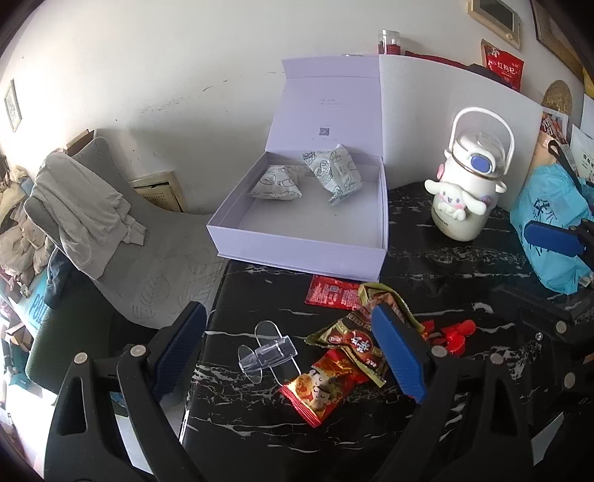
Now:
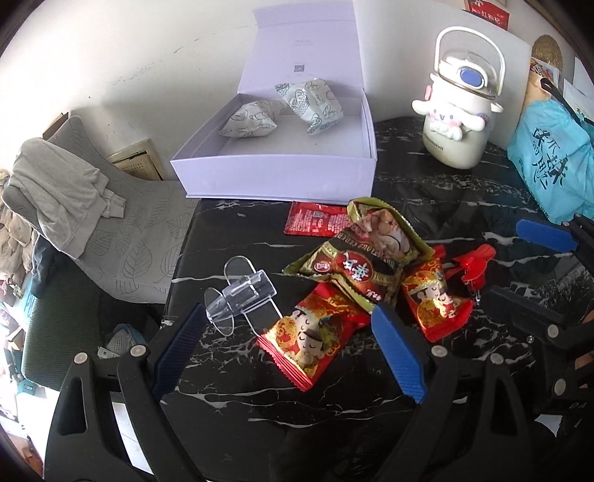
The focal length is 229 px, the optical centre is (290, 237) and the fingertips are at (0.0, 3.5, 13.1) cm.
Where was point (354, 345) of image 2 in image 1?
[353, 395]
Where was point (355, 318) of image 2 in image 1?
[355, 377]
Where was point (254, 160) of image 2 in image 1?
[282, 239]
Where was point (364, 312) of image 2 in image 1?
[362, 373]
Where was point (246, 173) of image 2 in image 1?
[275, 248]
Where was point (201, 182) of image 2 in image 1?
[233, 248]
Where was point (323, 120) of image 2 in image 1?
[344, 192]
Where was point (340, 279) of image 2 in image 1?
[347, 348]
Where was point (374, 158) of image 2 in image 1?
[385, 247]
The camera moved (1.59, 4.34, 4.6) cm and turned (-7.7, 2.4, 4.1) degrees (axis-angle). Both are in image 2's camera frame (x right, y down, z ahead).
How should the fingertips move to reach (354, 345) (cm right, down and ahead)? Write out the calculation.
In image 1: (353, 395)
Lens distortion: too large to triangulate
Depth by eye ~ 15.0 cm
Right of the camera ~ 4.7 cm
Down from the camera ~ 7.9 cm
Offset = (right, down, depth) - fingertips = (4.7, 7.9, 15.0) - (0.0, 3.5, 13.1) = (4.7, 4.4, 1.9) cm
Between the fingers? no
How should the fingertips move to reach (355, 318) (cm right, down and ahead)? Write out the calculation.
In image 1: (355, 377)
Lens distortion: too large to triangulate
Depth by eye ~ 14.3 cm
Right of the camera ~ 4.4 cm
Down from the camera ~ 5.4 cm
Offset = (right, down, depth) - fingertips = (4.4, 5.4, 14.3) - (0.0, 3.5, 13.1) = (4.4, 1.9, 1.2) cm
Between the fingers? no
